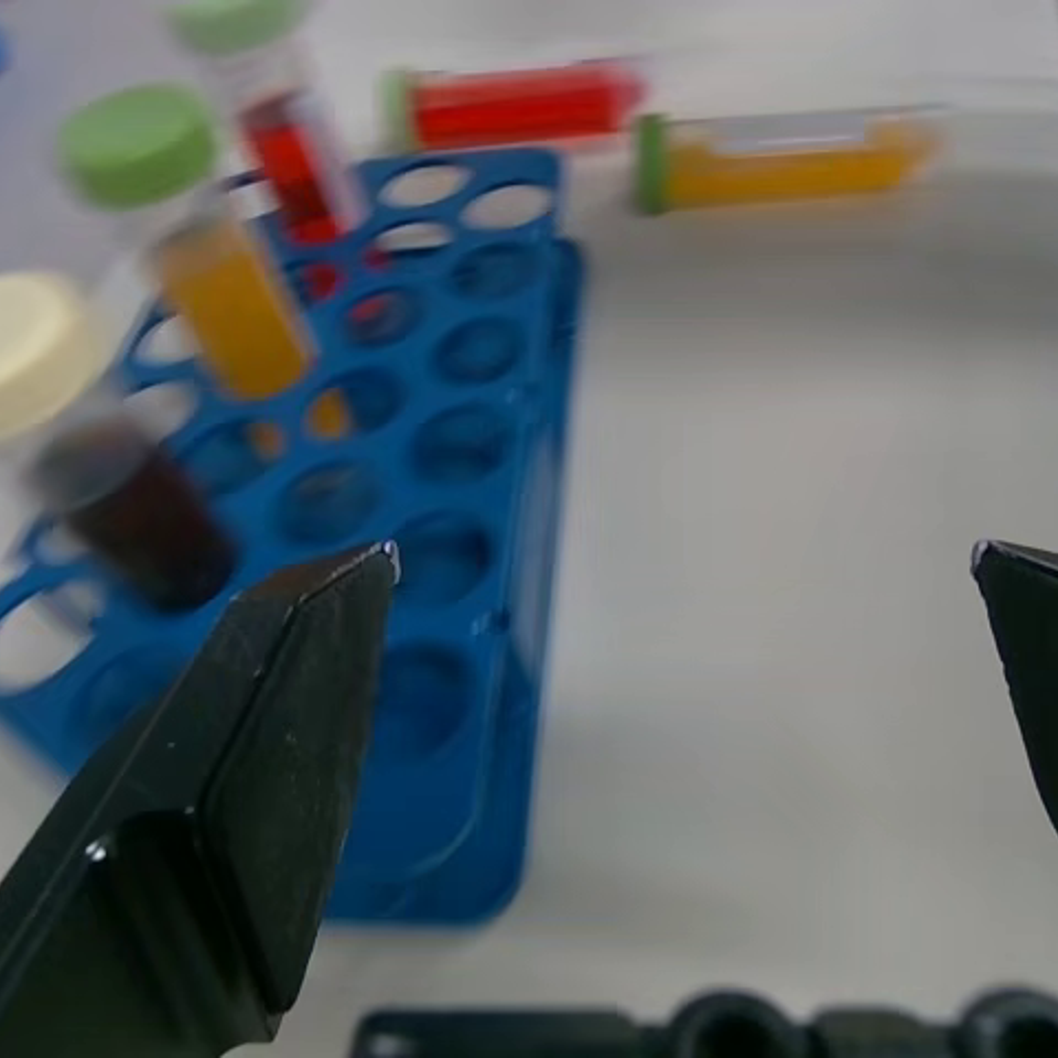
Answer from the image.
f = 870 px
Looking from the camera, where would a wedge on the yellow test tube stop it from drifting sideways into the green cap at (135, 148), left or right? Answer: Left
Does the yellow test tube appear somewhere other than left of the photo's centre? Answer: Yes
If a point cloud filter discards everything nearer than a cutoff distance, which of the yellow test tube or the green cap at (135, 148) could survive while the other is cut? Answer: The yellow test tube
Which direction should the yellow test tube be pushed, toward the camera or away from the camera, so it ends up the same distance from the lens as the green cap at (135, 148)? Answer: Toward the camera
